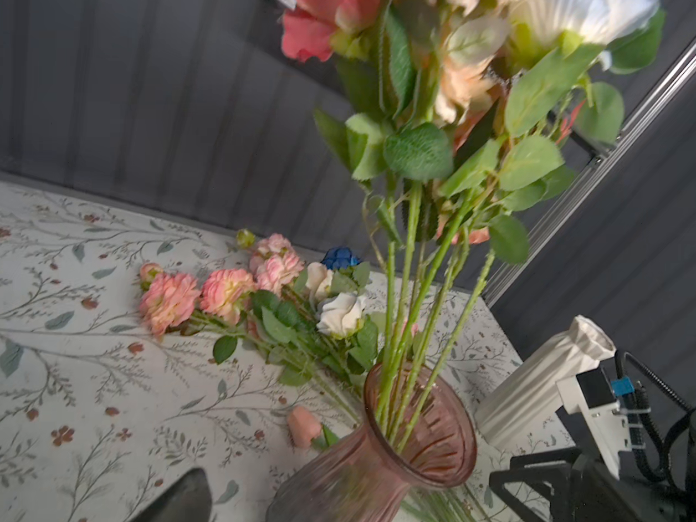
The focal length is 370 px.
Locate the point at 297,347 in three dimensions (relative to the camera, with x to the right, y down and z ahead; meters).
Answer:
(-0.063, 0.109, 0.504)

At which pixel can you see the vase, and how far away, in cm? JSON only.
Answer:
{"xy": [369, 494], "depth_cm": 27.0}

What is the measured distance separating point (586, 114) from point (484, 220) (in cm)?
10.6

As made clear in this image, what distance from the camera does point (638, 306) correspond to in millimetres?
701

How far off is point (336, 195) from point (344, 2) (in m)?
0.523

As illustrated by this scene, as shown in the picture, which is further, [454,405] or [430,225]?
[454,405]

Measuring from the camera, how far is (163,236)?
0.594m

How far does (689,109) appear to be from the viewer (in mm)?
691

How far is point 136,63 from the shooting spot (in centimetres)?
53.1

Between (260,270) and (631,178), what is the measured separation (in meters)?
0.806

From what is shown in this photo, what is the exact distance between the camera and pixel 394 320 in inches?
10.80

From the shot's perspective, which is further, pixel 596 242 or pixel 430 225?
pixel 596 242

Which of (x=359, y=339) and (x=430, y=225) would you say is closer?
(x=430, y=225)

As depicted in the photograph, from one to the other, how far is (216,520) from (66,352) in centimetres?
22.0

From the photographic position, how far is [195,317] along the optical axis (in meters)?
0.487

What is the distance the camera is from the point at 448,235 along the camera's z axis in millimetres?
237

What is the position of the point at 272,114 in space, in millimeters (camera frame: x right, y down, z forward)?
(-111, -211, 608)

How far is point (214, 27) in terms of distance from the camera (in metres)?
0.523
